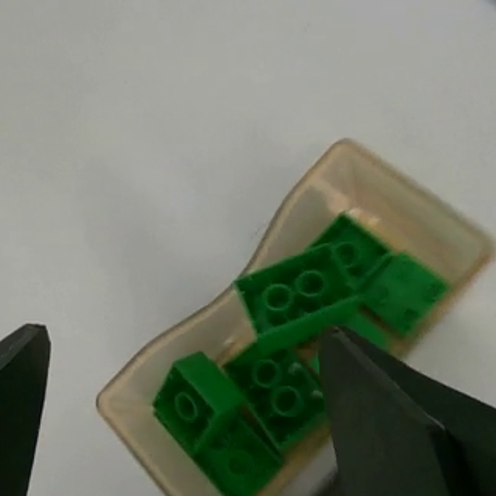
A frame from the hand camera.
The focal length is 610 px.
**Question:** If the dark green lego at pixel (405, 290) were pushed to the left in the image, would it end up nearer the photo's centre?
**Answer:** yes

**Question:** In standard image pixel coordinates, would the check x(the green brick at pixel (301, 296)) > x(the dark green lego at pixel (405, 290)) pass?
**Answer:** no

